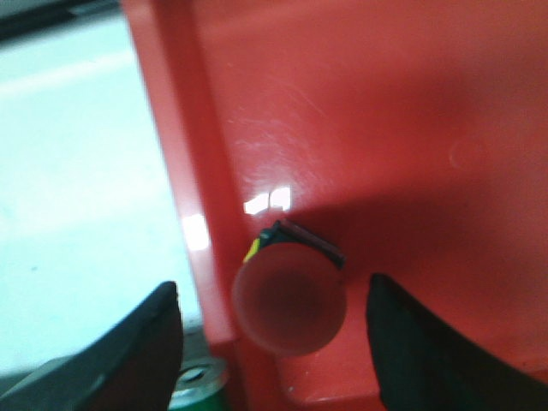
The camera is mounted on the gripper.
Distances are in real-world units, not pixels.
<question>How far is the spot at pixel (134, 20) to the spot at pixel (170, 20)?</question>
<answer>1.5 cm</answer>
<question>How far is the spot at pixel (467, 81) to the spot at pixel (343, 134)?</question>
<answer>6.3 cm</answer>
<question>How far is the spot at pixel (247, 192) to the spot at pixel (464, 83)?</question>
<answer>11.8 cm</answer>
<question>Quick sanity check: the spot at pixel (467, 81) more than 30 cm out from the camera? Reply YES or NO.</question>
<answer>NO</answer>
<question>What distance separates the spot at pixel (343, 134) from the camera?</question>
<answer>21.1 cm</answer>
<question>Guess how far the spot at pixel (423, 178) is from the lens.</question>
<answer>20.8 cm</answer>
